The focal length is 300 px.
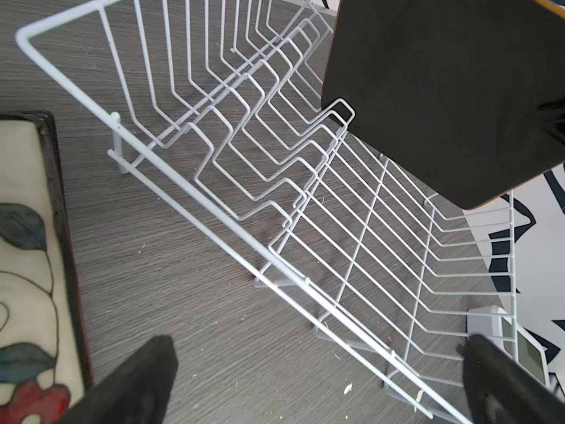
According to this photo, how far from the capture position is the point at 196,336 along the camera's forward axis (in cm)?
26.9

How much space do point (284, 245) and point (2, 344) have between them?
0.214 m

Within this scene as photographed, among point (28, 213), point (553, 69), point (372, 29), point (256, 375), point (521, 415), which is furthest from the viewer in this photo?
point (256, 375)

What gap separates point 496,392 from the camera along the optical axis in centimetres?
7.6

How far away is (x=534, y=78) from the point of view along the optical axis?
181 millimetres

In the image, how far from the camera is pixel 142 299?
0.258 m

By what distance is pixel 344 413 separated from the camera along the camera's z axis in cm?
31.5

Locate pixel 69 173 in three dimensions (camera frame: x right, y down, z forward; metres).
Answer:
(-0.166, -0.030, 0.255)

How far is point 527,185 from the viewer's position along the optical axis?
500 mm

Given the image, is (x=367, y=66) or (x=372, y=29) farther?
(x=367, y=66)

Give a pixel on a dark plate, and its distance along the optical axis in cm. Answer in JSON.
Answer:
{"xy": [455, 64], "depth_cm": 20.9}

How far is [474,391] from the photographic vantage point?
0.286ft

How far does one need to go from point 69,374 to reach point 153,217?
0.384 feet

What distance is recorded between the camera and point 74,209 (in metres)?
0.252

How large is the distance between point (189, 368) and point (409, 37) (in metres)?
0.300

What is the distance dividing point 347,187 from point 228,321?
0.705ft

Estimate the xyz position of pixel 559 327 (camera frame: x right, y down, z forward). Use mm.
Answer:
(497, 194, 511)

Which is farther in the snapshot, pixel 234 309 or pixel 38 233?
pixel 234 309
